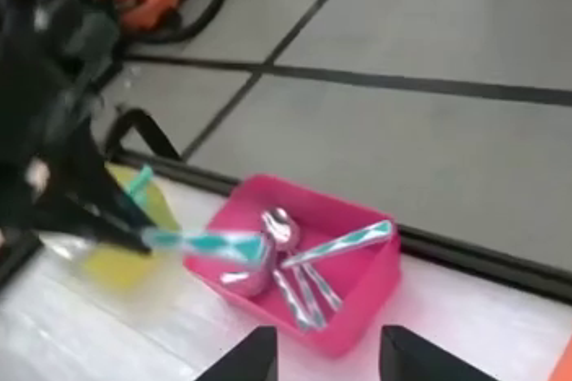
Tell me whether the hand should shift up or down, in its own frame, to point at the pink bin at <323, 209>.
down
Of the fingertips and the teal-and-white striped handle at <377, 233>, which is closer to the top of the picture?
the teal-and-white striped handle at <377, 233>
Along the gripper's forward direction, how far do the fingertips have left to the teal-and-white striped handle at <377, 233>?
about 32.0cm
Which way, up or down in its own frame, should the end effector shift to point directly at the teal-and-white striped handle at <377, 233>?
down
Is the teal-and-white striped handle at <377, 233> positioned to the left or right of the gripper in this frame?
right
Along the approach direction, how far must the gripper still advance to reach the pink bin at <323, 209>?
about 39.9cm
